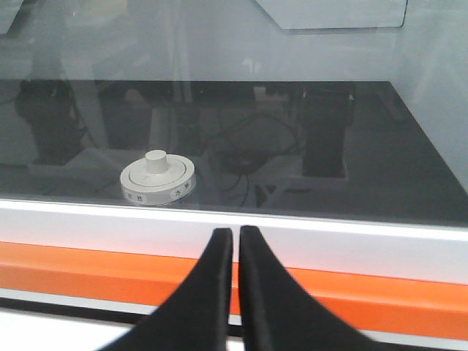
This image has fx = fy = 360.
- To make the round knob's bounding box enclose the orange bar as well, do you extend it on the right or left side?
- right
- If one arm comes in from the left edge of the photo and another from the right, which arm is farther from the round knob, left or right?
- right
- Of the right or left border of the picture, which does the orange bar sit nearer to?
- right
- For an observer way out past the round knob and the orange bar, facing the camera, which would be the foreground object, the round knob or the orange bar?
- the round knob
